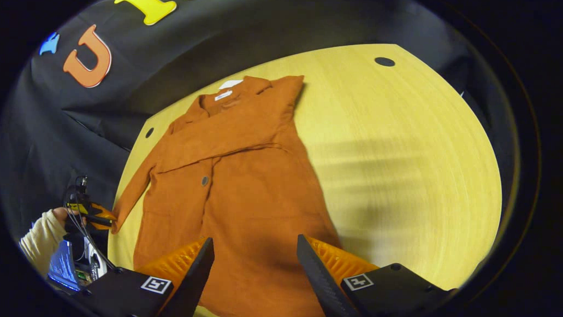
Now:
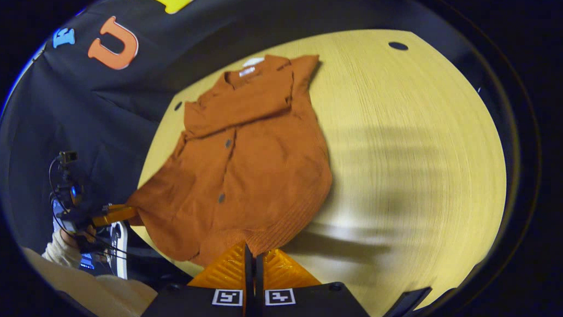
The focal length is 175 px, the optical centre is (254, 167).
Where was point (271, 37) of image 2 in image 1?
[249, 57]
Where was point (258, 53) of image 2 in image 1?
[235, 75]
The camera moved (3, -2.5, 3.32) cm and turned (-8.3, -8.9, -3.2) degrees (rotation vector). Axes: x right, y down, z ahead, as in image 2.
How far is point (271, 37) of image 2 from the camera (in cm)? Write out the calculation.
Same point in image 1: (249, 57)
Lens distortion: too large to triangulate
Depth ≈ 35.3 cm
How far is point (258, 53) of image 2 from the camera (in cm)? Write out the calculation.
Same point in image 1: (235, 75)
Lens distortion: too large to triangulate
Depth ≈ 41.8 cm
